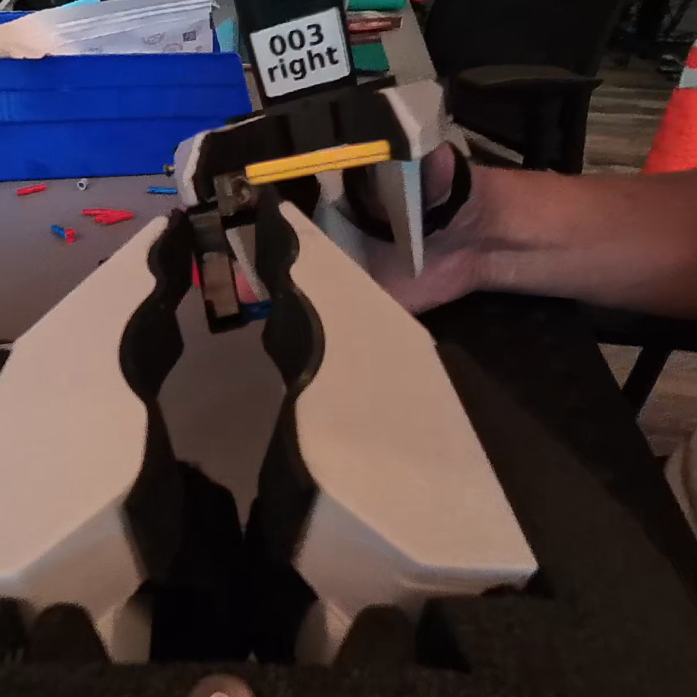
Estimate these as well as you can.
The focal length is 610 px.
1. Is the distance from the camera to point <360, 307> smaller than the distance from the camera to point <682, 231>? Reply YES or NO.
YES
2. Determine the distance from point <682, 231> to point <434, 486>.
About 0.310 metres
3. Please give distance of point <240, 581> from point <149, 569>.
About 0.134 metres
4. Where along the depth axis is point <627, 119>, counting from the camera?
About 3.214 metres
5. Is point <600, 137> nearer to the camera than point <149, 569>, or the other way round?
Point <149, 569>
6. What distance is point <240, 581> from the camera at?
About 0.197 metres
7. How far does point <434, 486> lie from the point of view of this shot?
About 0.079 metres
